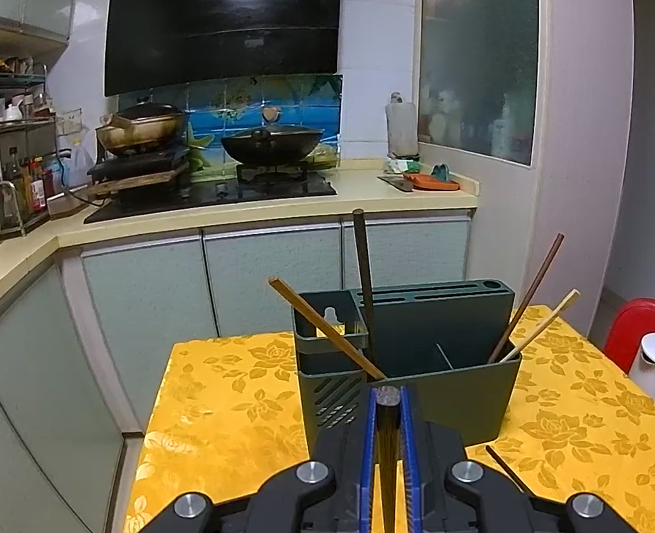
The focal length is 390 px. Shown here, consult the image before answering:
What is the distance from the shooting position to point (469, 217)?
3.532 feet

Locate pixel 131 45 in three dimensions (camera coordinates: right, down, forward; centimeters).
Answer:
(-71.8, -78.6, 108.9)

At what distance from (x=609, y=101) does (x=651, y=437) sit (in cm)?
80.4

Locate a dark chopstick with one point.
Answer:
(387, 477)

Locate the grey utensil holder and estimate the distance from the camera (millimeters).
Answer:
(440,388), 324 millimeters

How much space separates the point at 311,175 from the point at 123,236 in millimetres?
661

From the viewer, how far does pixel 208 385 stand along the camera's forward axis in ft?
1.598

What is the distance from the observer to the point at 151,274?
3.200 feet

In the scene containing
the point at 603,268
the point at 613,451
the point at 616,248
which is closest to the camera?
the point at 613,451

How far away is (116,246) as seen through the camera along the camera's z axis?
933mm

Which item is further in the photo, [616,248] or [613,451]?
[616,248]

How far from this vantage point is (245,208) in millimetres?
970

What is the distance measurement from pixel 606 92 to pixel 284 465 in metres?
1.024

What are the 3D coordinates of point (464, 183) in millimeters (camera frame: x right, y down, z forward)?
(401, -255, 1093)

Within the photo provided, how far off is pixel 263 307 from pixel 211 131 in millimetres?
758

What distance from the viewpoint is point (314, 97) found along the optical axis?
1409 mm

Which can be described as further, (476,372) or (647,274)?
(647,274)

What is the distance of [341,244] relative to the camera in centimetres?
104.4

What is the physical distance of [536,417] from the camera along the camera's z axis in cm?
39.1
